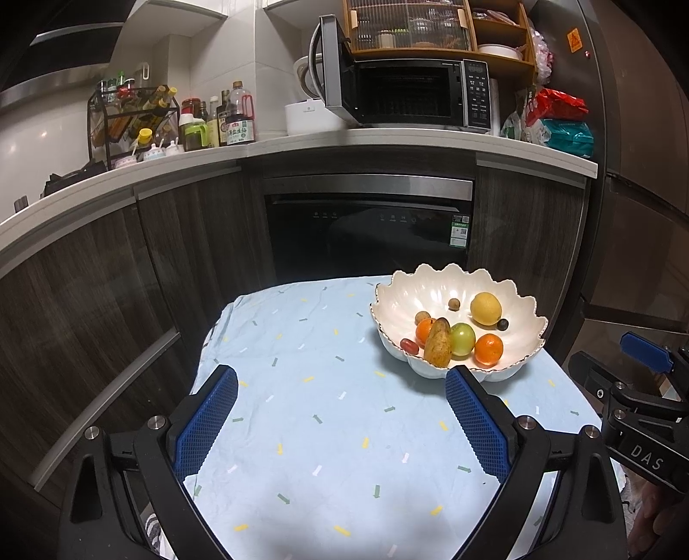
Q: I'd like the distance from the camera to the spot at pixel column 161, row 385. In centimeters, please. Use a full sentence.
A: The spot at pixel column 161, row 385 has a depth from the camera of 49.3 cm.
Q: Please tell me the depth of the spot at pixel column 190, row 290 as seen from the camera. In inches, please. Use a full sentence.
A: The distance between the lens and the spot at pixel column 190, row 290 is 22.9 in.
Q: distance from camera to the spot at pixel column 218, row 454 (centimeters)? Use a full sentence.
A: The estimated depth of the spot at pixel column 218, row 454 from the camera is 23.1 cm.
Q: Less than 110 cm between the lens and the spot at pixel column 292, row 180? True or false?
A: True
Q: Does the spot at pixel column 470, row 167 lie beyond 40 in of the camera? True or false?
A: False
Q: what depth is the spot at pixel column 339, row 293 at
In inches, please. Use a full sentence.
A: The spot at pixel column 339, row 293 has a depth from the camera of 21.5 in.
